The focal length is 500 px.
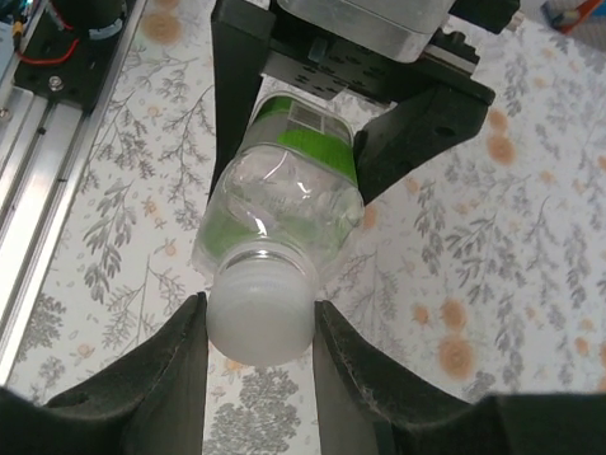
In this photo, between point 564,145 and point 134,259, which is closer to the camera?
point 134,259

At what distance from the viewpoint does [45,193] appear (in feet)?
1.325

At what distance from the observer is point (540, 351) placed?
53.0 cm

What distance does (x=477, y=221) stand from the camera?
559 millimetres

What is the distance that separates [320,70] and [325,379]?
0.152 meters

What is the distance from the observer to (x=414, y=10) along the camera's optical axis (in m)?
0.124

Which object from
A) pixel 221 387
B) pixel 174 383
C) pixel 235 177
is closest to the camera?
pixel 174 383

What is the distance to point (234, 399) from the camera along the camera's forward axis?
40.2cm

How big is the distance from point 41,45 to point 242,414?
367 mm

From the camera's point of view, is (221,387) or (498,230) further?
(498,230)

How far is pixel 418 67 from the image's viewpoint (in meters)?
0.182

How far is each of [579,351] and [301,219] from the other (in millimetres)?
493

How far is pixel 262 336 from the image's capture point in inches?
5.71

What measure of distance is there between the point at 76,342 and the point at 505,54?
0.616 m

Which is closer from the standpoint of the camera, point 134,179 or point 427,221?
point 134,179

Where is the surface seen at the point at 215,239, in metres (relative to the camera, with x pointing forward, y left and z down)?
(0.184, 0.033, 0.005)

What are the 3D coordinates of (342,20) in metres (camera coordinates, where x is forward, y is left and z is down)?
(0.130, -0.010, -0.053)

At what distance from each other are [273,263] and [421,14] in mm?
76

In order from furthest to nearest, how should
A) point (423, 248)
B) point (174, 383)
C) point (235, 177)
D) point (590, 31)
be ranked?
1. point (590, 31)
2. point (423, 248)
3. point (235, 177)
4. point (174, 383)

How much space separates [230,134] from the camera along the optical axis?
22.3 centimetres

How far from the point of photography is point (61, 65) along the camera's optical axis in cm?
43.5

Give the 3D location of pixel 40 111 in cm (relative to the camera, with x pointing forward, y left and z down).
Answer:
(42.7, 23.1, -10.2)

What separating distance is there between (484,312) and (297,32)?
0.399 m
